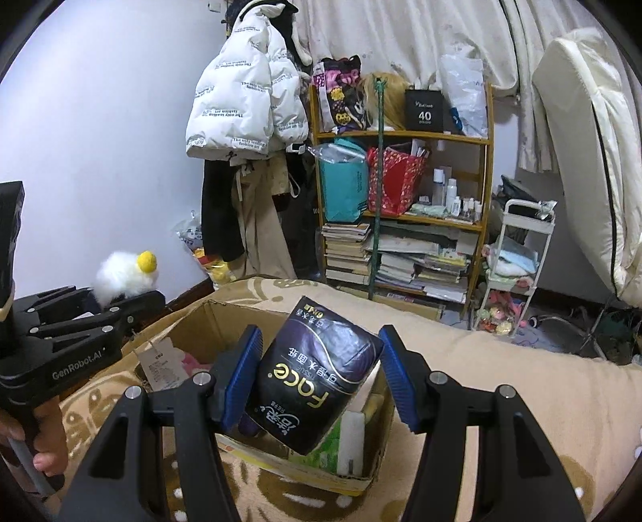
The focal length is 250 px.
deeper of the surface at (232, 150) and the surface at (416, 285): The surface at (416, 285).
farthest of the surface at (368, 115) and the surface at (251, 112): The surface at (368, 115).
the surface at (380, 463) depth (from camera): 12 centimeters.
the surface at (250, 197) farther than the surface at (214, 294) by: 44 centimeters.
3D distance between the surface at (214, 294) and the surface at (232, 150): 46 centimeters.
